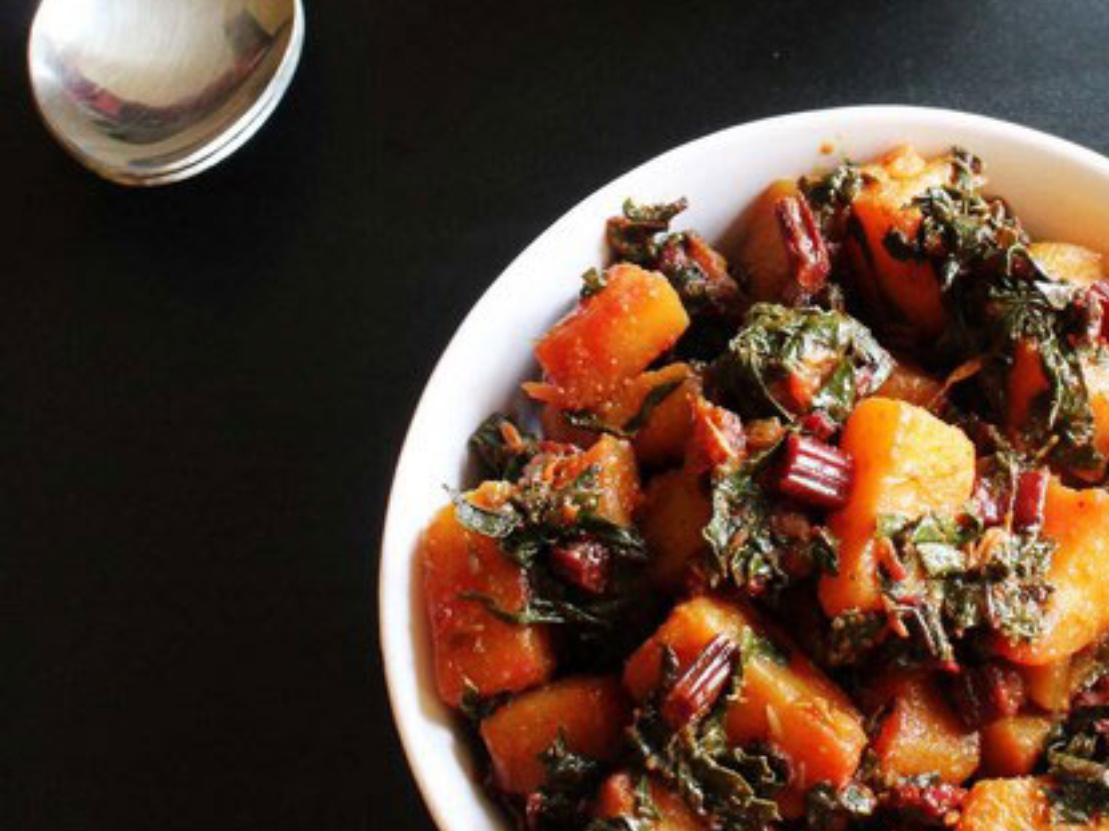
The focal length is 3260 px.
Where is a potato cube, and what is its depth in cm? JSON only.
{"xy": [762, 690], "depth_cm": 43.3}
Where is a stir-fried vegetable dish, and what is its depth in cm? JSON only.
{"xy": [869, 599], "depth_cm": 43.6}
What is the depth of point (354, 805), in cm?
49.7
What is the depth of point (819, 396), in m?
0.458
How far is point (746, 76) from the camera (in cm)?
55.7
